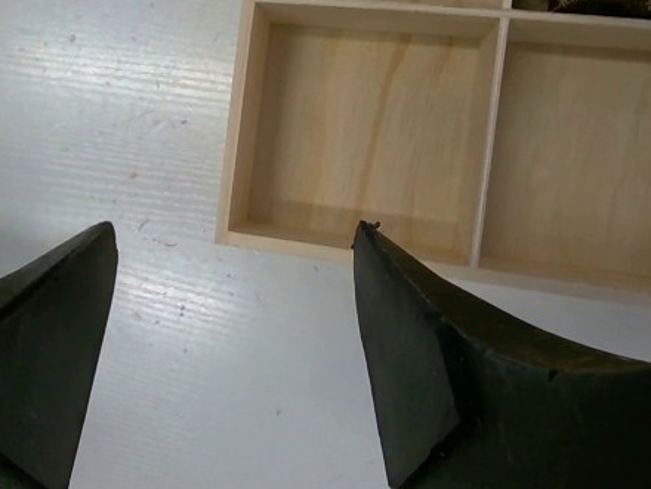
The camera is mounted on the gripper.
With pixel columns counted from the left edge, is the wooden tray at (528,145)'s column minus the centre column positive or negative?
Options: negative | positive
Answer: positive
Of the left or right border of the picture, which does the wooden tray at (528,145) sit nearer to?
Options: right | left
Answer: right
